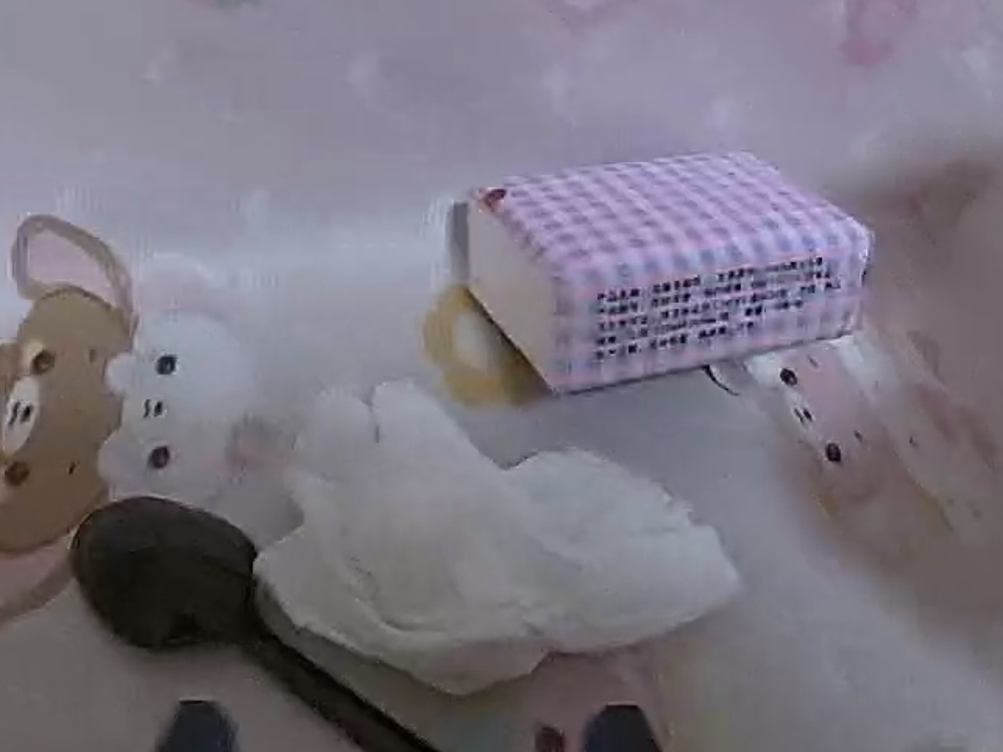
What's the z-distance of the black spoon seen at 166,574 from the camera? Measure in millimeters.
Estimated at 166 mm.
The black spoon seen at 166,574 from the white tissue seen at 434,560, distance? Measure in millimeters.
Just about 48 mm.
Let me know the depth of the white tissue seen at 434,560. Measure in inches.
The camera is 6.2 in from the white tissue seen at 434,560.
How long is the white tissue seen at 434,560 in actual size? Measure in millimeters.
close to 73 mm
